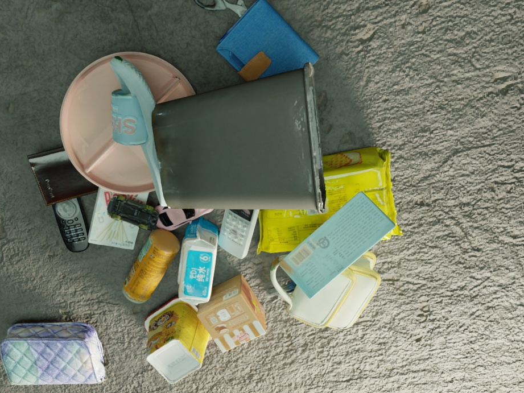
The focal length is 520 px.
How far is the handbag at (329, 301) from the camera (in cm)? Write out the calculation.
Endpoints: (270, 280), (381, 280)
Physical span ≈ 19.1 cm
Span in the image = 381 - 270 = 111 px
Depth = focal length · physical span / span in the image = 520 · 19.1 / 111 = 89.5 cm
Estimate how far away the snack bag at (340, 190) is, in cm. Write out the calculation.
Endpoints: (258, 215), (393, 198)
Physical span ≈ 22.9 cm
Span in the image = √((393 - 258)² + (215 - 198)²) = 136 px
Depth = focal length · physical span / span in the image = 520 · 22.9 / 136 = 87.6 cm
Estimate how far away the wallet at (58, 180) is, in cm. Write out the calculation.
Endpoints: (45, 203), (98, 187)
Physical span ≈ 9.7 cm
Span in the image = √((98 - 45)² + (203 - 187)²) = 55 px
Depth = focal length · physical span / span in the image = 520 · 9.7 / 55 = 91.7 cm
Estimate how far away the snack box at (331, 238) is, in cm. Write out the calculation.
Endpoints: (293, 281), (379, 208)
Physical span ≈ 17.6 cm
Span in the image = √((379 - 293)² + (281 - 208)²) = 113 px
Depth = focal length · physical span / span in the image = 520 · 17.6 / 113 = 81.0 cm
